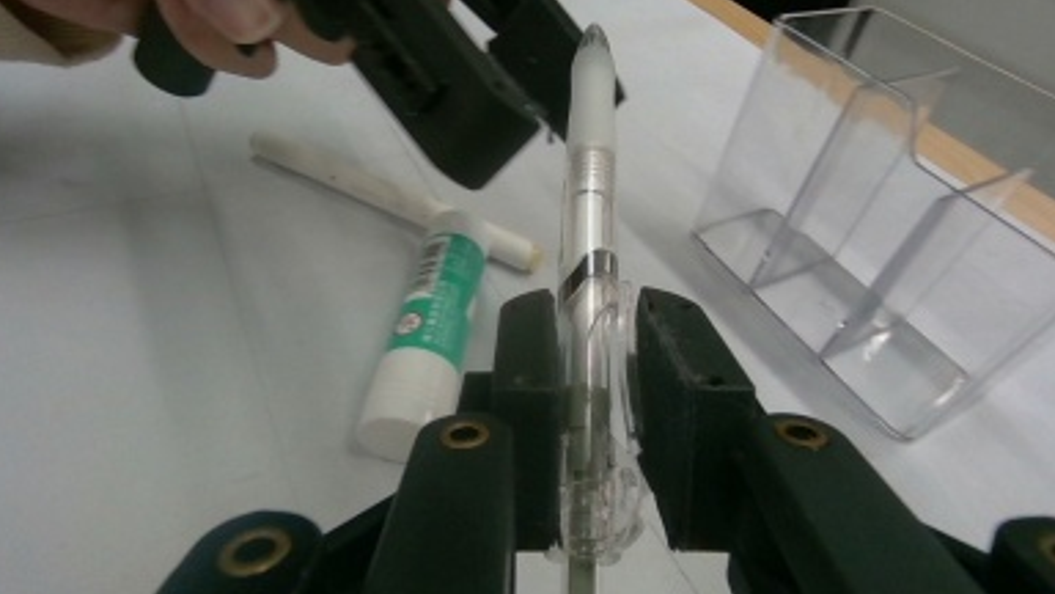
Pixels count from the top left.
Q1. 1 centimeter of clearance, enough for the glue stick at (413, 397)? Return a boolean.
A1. False

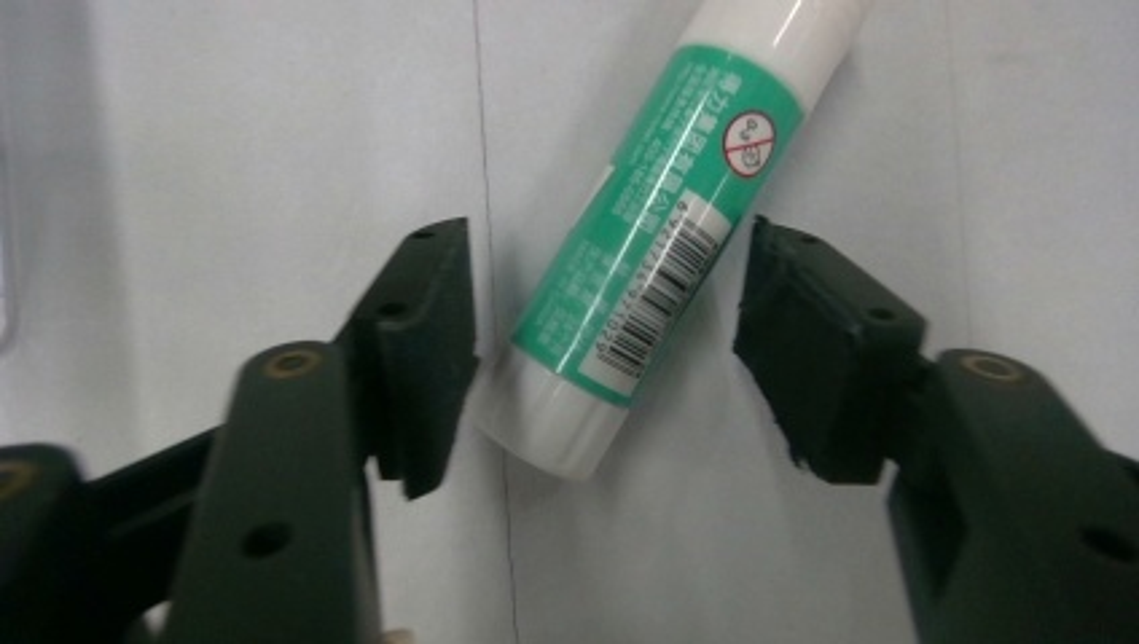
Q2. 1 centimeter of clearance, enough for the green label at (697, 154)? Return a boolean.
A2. False

